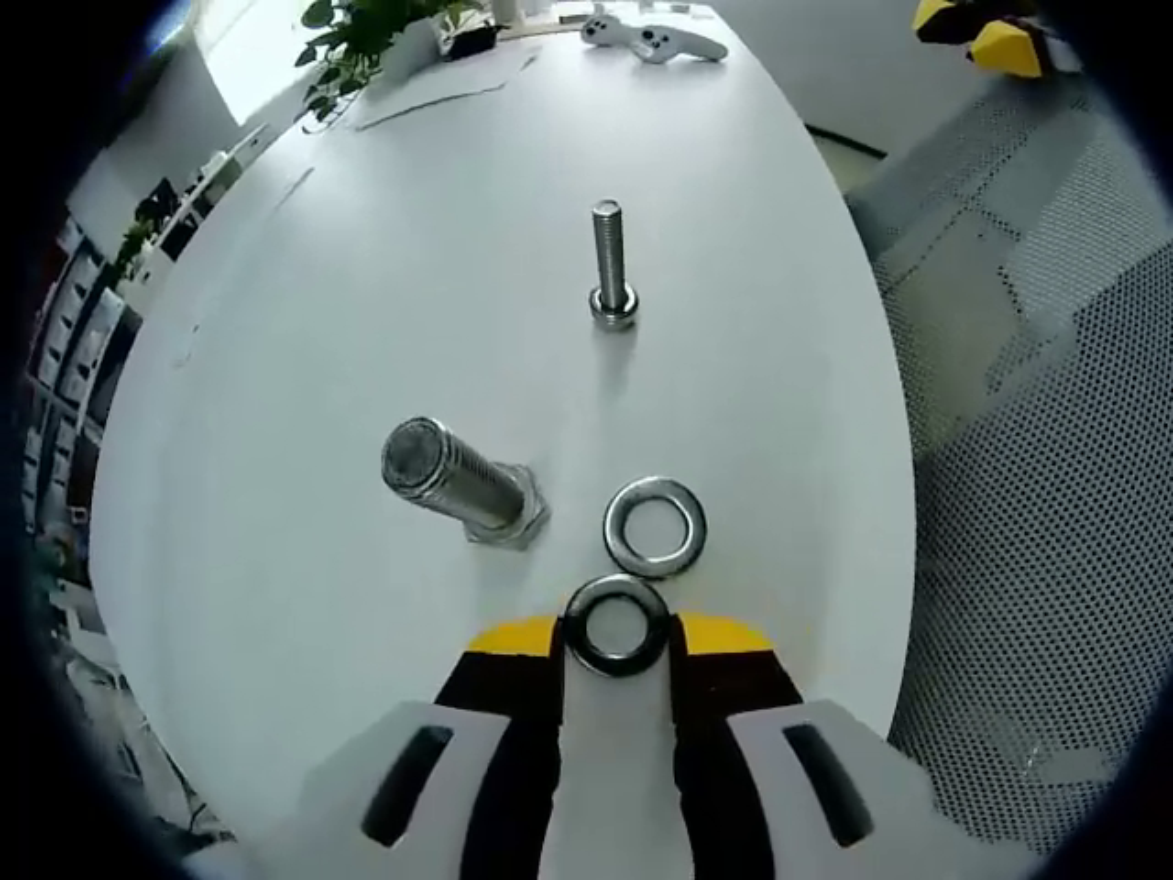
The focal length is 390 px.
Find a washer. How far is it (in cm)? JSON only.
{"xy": [653, 486], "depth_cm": 13.9}
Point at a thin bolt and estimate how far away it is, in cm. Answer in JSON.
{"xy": [609, 215], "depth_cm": 10.4}
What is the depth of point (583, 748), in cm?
11.0
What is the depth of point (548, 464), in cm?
14.4
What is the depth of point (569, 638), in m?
0.121
